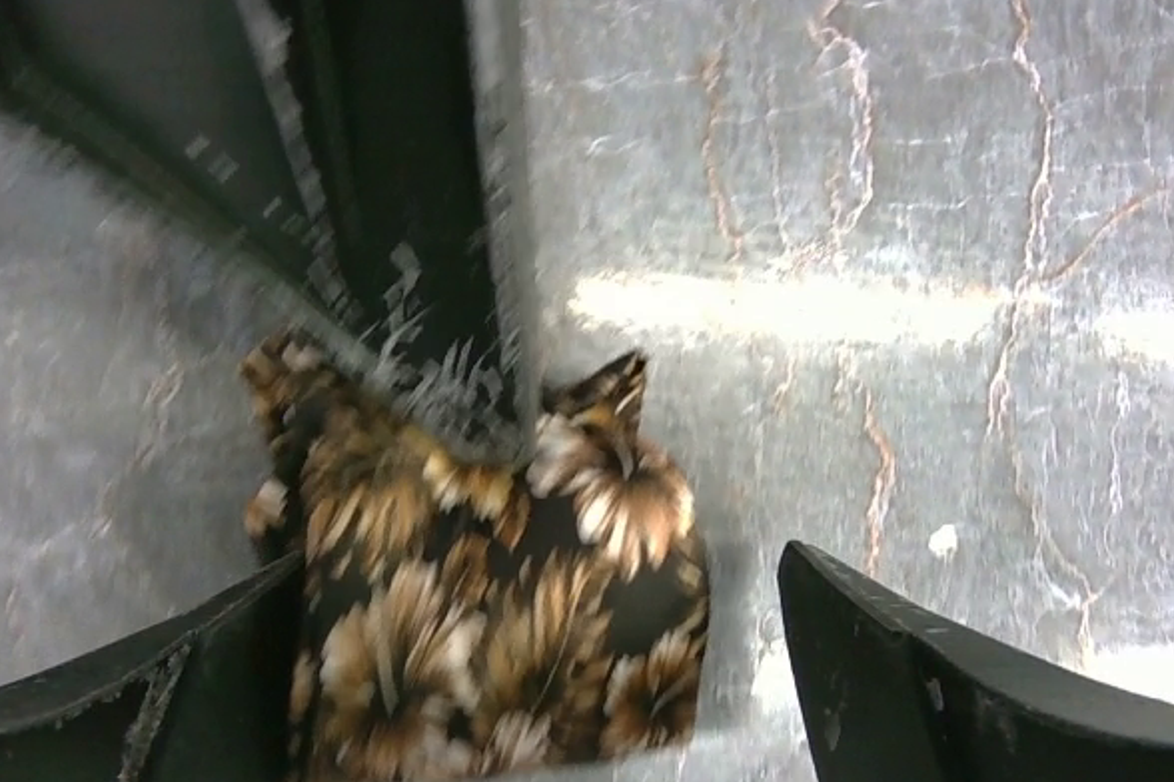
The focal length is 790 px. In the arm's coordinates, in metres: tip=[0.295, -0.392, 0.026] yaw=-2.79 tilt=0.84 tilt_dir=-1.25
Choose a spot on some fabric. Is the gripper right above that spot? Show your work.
Fabric: at (504, 621)
Going straight down, the gripper lands at: (554, 567)
Offset right in the image ≈ -0.008 m
Offset up in the image ≈ -0.002 m
Image right, in the arm's axes = (cos(yaw), sin(yaw)) = (cos(-2.79), sin(-2.79)) = (-0.939, -0.344)
Image up, in the arm's axes = (-sin(yaw), cos(yaw)) = (0.344, -0.939)
Move = offset right * image right + offset up * image up = -0.008 * (-0.939, -0.344) + (-0.002) * (0.344, -0.939) = (0.007, 0.005) m
Target = tip + move = (0.295, -0.392) + (0.007, 0.005) = (0.302, -0.387) m
Length of the move = sqrt(0.007^2 + 0.005^2) = 0.009 m
Lined up (within 0.02 m)? 0.009 < 0.02, so yes
